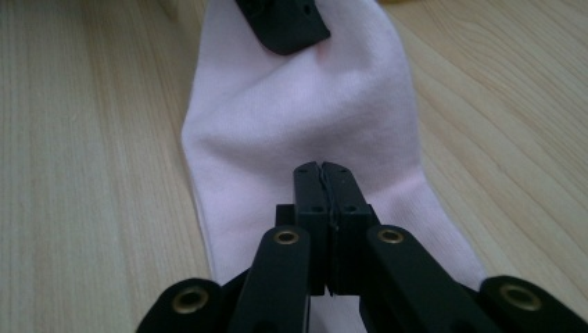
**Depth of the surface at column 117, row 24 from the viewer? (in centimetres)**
around 14.8 centimetres

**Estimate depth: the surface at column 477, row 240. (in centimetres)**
around 11.2 centimetres

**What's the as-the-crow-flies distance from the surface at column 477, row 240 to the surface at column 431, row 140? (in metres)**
around 0.044 metres

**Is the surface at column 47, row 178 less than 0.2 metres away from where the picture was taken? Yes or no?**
yes

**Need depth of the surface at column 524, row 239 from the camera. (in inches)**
around 4.5 inches

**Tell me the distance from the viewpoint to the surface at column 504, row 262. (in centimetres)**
around 10.9 centimetres

